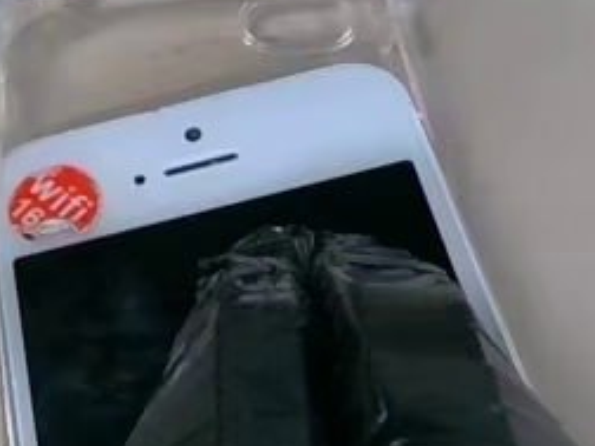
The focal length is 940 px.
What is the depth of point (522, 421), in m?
0.065
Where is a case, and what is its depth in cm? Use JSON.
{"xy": [90, 41], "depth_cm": 12.9}
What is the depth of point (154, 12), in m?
0.131
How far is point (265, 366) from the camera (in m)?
0.068
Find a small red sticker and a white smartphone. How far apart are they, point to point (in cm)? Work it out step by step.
Small red sticker: at (60, 197), depth ~ 11.4 cm
White smartphone: at (112, 208), depth ~ 11.4 cm
Gap across the image ~ 0.7 cm
Depth gap = 11.4 - 11.4 = 0.0 cm
Total distance = sqrt(gap across the image**2 + depth gap**2) = sqrt(0.7**2 + 0.0**2) = 0.7 cm
